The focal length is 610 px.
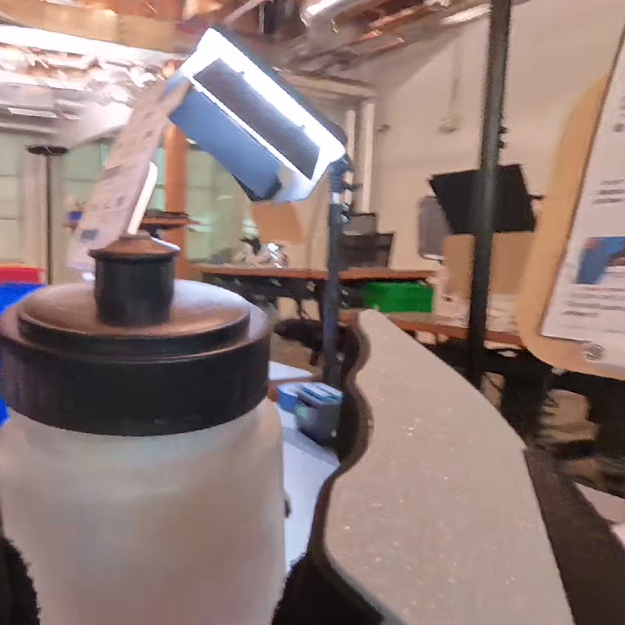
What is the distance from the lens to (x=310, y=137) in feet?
3.210

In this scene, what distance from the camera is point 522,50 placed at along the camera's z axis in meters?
5.278

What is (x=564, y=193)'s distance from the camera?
21.97 inches

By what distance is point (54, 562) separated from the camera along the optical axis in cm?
11.8

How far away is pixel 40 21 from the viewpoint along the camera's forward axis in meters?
4.388

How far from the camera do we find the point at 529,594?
0.076m

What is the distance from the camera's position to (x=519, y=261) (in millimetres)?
2129

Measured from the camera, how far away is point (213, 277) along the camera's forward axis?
3.407 metres

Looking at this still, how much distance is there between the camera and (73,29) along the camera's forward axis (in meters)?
4.586
